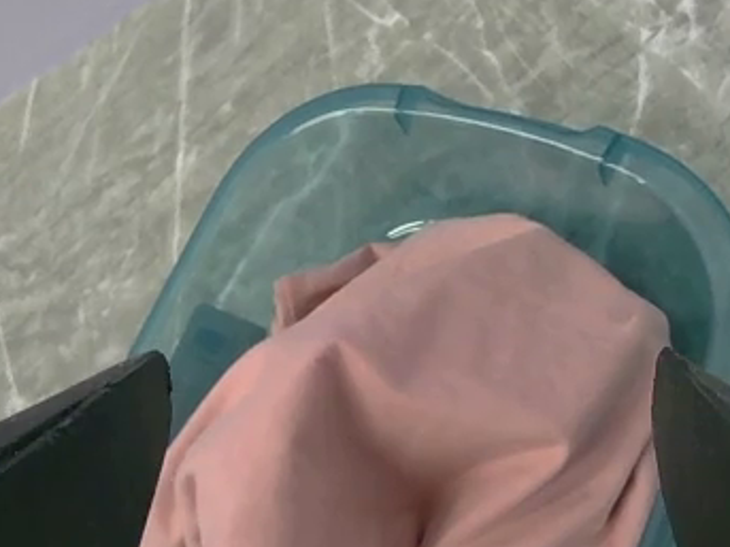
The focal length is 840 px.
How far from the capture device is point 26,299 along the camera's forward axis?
0.570 metres

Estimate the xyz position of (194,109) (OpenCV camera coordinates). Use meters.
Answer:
(-0.109, -0.106, 0.553)

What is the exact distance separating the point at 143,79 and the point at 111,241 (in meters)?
0.120

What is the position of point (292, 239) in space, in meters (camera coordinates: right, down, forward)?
(-0.040, -0.019, 0.478)

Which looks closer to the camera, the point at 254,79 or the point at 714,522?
the point at 714,522

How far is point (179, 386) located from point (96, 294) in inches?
6.56

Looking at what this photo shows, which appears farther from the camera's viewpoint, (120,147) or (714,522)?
(120,147)

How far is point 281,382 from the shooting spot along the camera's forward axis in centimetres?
29.2

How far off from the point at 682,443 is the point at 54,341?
483 mm

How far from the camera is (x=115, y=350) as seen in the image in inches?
20.33

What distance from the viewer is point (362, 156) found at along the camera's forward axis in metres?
0.473

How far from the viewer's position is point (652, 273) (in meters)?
0.370

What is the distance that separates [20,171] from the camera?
24.41 inches

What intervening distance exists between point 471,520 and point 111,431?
0.206 meters

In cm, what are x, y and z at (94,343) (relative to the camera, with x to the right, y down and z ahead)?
(-16.4, 4.3, 52.6)

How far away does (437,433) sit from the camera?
11.77 inches

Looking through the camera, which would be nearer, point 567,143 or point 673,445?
point 673,445

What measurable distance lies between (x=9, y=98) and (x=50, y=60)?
47mm

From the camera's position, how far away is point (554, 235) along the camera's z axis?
1.196 ft

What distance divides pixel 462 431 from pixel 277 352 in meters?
0.072

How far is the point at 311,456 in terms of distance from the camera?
284 millimetres

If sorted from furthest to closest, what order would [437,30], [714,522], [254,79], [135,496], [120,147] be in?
[120,147], [254,79], [437,30], [135,496], [714,522]

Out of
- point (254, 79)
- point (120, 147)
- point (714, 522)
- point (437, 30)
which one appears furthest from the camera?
point (120, 147)
